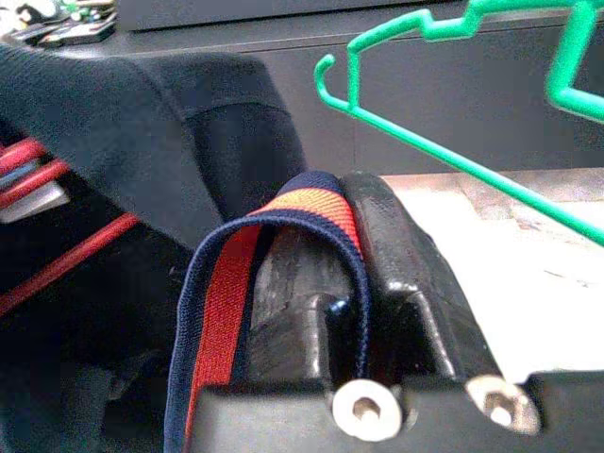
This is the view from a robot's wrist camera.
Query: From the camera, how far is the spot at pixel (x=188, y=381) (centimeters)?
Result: 8.7 centimeters.
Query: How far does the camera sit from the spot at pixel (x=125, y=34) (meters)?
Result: 0.902 meters.
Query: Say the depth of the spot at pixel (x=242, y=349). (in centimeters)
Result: 8.3 centimeters.
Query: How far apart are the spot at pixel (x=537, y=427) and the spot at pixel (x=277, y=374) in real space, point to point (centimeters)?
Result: 3.8 centimeters.
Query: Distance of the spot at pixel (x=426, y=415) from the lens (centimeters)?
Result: 5.3 centimeters.
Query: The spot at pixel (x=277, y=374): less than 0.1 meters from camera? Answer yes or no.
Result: Yes.
